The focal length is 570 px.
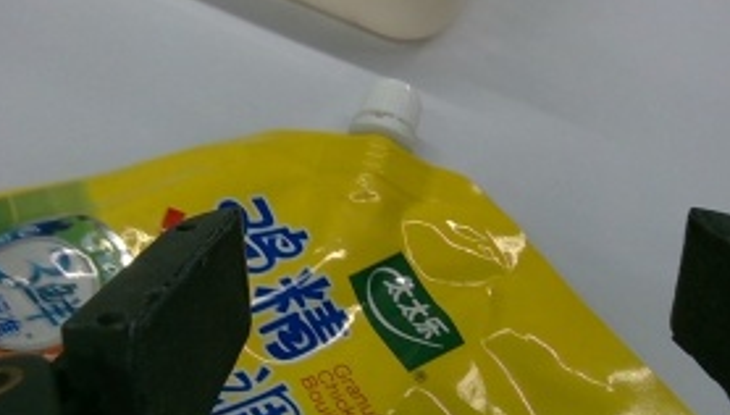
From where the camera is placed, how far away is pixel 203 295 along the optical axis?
81 mm

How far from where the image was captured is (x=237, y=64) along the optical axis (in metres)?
0.21

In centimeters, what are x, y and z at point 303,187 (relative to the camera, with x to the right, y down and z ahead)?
(-1.7, -0.6, 16.7)

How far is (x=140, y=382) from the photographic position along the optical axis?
0.07 metres

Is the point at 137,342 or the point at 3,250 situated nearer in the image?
the point at 137,342

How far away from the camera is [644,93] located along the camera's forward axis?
8.95 inches

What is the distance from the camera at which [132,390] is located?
2.57 inches

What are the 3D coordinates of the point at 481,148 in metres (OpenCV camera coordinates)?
(0.042, -0.021, 0.200)

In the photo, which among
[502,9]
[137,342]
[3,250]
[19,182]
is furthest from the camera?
[502,9]

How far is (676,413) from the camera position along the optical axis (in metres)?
0.13

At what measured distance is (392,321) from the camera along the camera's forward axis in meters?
0.15

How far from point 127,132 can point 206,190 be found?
45 mm

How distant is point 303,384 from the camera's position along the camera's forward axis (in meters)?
0.14

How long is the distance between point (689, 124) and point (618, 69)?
0.04 meters

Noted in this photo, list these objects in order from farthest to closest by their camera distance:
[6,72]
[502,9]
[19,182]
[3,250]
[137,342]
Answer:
1. [502,9]
2. [6,72]
3. [19,182]
4. [3,250]
5. [137,342]

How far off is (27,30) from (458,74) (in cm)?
15.3

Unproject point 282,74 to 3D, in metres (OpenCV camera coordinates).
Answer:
(-0.029, -0.048, 0.208)

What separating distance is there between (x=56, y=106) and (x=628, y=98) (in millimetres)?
209

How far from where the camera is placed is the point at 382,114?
17.6cm

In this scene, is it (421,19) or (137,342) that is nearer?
(137,342)

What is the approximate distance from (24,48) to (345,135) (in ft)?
0.38

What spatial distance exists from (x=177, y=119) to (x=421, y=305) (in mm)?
101

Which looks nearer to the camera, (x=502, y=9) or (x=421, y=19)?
(x=421, y=19)
